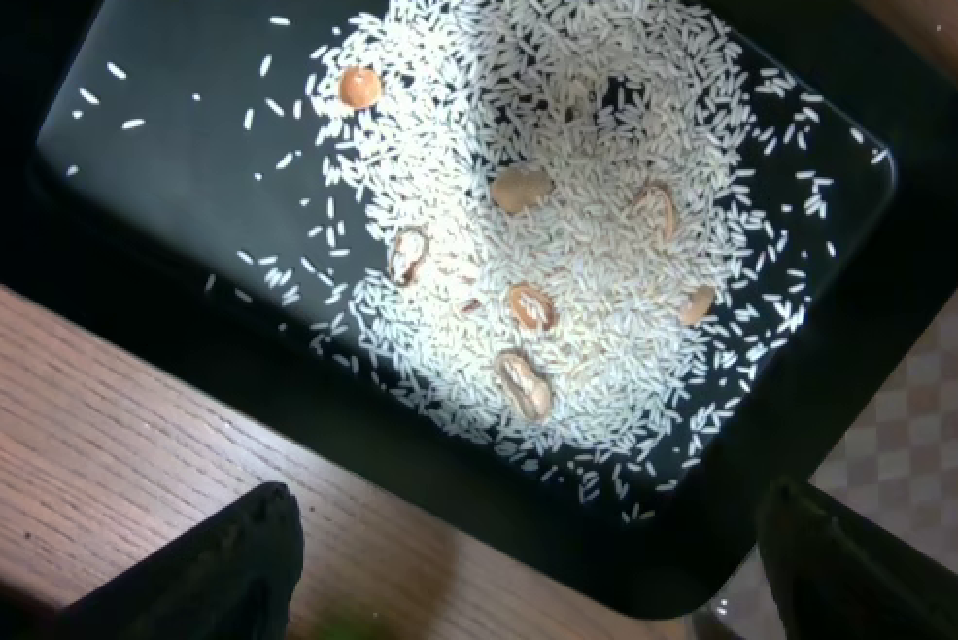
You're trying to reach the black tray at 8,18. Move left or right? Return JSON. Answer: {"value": "left"}
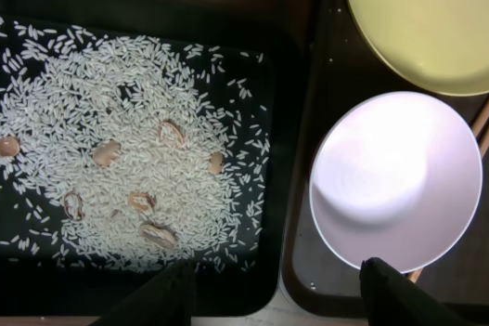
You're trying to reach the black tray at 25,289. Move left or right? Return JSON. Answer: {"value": "left"}
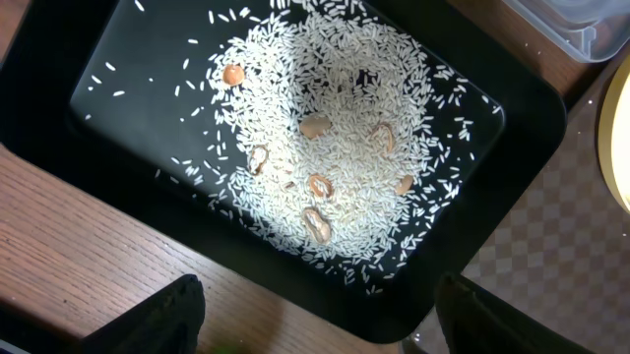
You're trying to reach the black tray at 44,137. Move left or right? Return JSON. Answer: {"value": "left"}
